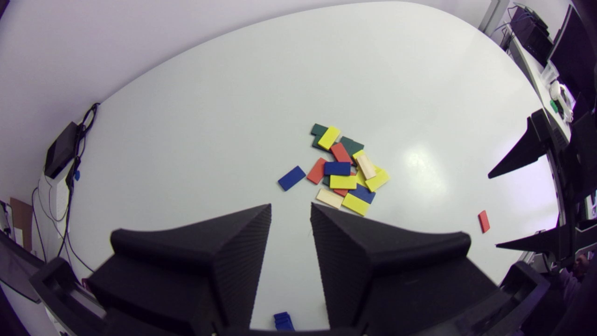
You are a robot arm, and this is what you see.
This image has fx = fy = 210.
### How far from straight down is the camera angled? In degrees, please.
19

